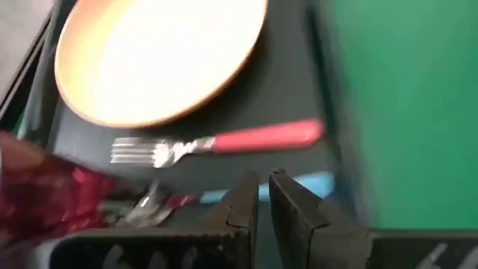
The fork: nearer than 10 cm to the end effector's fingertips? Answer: No
